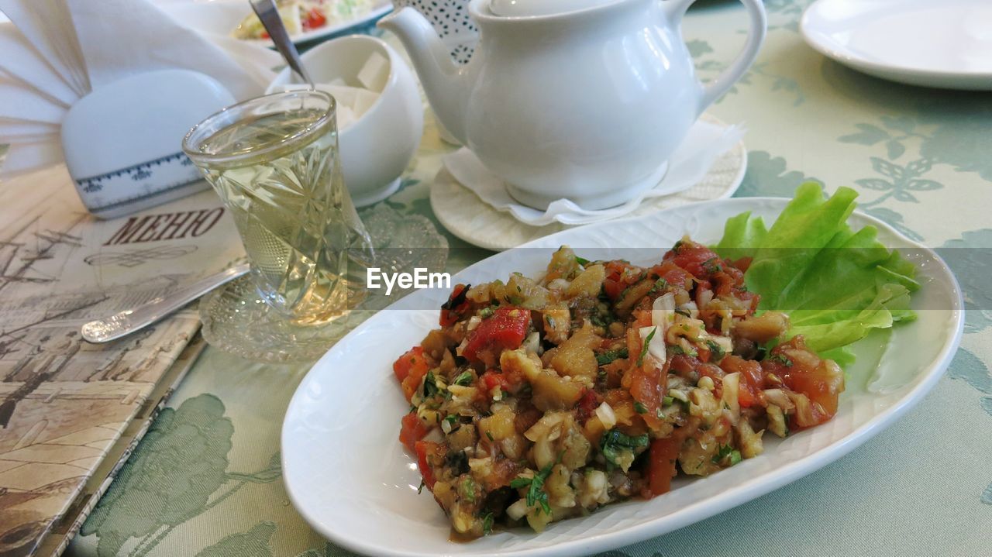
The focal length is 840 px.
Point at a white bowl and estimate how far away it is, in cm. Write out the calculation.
Location: (378, 124)
Endpoints: (342, 36), (394, 191)
Span in pixels = √((394 - 342)² + (191 - 36)²) = 163 px
True span ≈ 8.0 cm
Depth = focal length · true span / span in pixels = 840 · 8.0 / 163 = 41.2 cm
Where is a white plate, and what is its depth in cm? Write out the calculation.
Location: (517, 232)
Endpoints: (439, 220), (743, 176)
Span in pixels = √((743 - 439)² + (220 - 176)²) = 307 px
True span ≈ 13.9 cm
Depth = focal length · true span / span in pixels = 840 · 13.9 / 307 = 38.0 cm
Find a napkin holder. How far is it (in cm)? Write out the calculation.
Location: (137, 139)
Endpoints: (80, 194), (211, 77)
Span in pixels = √((211 - 80)² + (194 - 77)²) = 176 px
True span ≈ 9.1 cm
Depth = focal length · true span / span in pixels = 840 · 9.1 / 176 = 43.4 cm
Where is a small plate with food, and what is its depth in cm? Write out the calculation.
Location: (619, 382)
Endpoints: (287, 471), (956, 283)
Span in pixels = √((956 - 287)² + (471 - 283)²) = 695 px
True span ≈ 21.8 cm
Depth = focal length · true span / span in pixels = 840 · 21.8 / 695 = 26.3 cm
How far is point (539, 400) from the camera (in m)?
0.26
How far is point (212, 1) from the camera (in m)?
0.55
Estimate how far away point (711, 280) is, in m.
0.29
